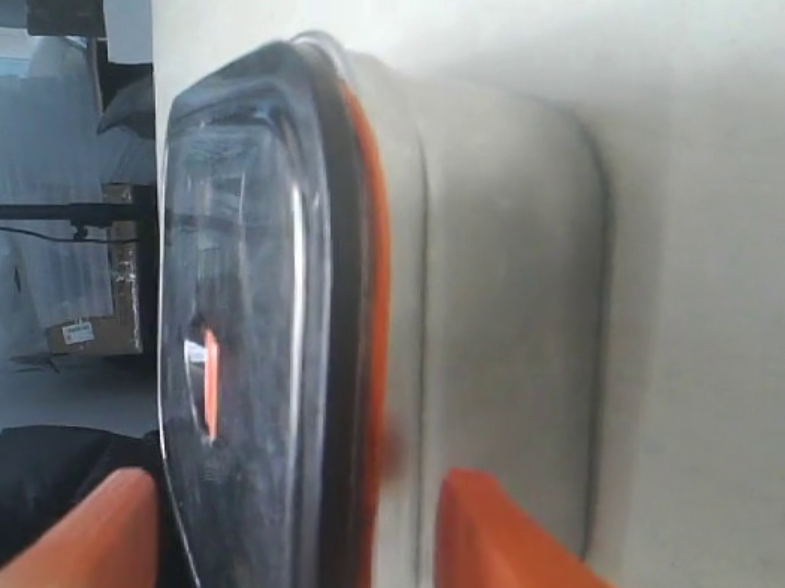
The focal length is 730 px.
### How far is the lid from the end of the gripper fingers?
1.8 inches

